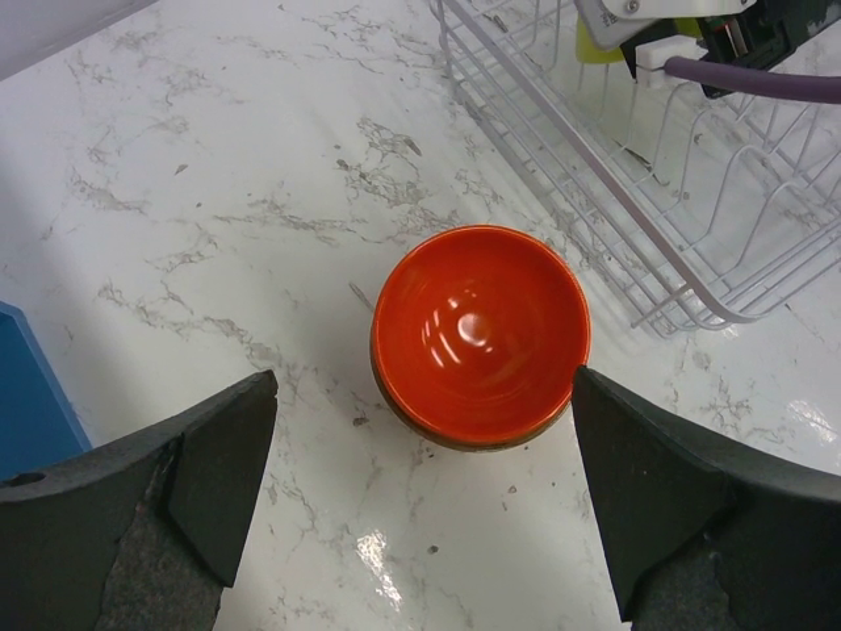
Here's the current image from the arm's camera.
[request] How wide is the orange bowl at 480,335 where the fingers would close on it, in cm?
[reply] Somewhere near 11.0 cm.
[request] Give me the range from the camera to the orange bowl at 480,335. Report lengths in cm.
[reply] I'd estimate 28.9 cm.
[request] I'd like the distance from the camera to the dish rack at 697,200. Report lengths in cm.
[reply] 40.1 cm.
